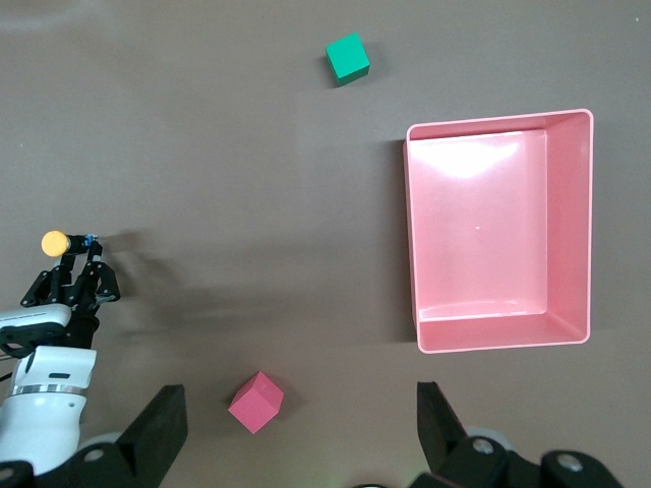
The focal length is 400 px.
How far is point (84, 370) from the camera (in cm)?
46.8
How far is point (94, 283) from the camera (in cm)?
54.9
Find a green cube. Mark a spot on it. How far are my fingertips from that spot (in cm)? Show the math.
Where the fingertips would meet: at (302, 388), depth ≈ 16.4 cm
Green cube: at (347, 55), depth ≈ 55.6 cm
Forward = object depth - fingertip depth = 55.6 - 16.4 = 39.2 cm
Right of the fingertips ≈ 3.8 cm
Down from the fingertips ≈ -33.0 cm
Total distance = sqrt(forward^2 + right^2 + down^2) = sqrt(39.2^2 + 3.8^2 + (-33.0)^2) = 51.4 cm
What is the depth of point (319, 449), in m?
0.711
